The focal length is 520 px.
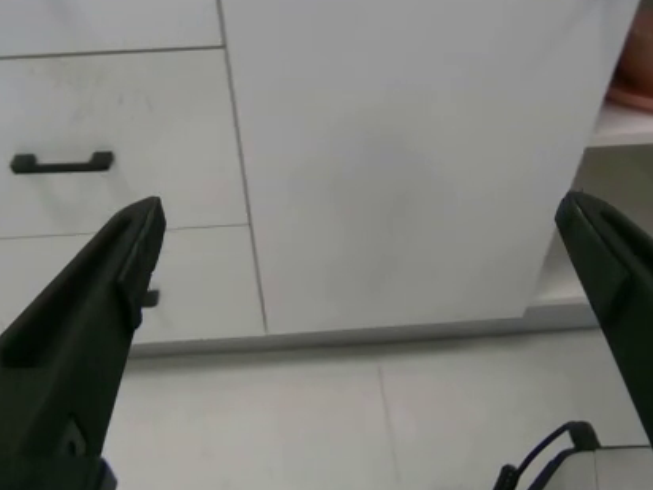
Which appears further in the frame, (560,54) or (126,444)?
(126,444)

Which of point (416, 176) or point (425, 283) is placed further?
point (425, 283)

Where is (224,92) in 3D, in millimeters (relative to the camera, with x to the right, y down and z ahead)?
(-99, -149, 510)

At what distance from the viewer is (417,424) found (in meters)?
0.773

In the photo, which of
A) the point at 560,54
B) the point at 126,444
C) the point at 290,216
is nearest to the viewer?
the point at 560,54

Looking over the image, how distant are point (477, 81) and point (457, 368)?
0.484m

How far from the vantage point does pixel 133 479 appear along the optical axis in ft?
2.371

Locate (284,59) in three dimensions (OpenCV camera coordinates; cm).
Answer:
(-3.9, -17.5, 49.2)

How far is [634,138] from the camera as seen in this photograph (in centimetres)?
62.1

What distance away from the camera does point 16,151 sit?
54.3 centimetres

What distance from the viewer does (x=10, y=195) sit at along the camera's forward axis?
0.579 metres

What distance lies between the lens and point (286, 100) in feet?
1.704

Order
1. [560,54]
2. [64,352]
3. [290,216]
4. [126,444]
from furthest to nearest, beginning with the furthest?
[126,444] > [290,216] > [560,54] > [64,352]

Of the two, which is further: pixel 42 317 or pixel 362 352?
pixel 362 352

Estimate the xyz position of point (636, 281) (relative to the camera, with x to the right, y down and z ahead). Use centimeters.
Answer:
(6.1, 0.7, 10.2)

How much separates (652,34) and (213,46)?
0.601 meters

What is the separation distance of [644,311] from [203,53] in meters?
0.463

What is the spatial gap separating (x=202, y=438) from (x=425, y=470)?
324mm

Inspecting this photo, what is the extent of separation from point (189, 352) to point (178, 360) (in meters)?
0.022

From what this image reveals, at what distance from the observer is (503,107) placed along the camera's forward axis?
545 millimetres

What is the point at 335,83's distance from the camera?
0.512 metres

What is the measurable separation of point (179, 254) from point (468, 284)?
391 millimetres

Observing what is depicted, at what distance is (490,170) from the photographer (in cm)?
59.9
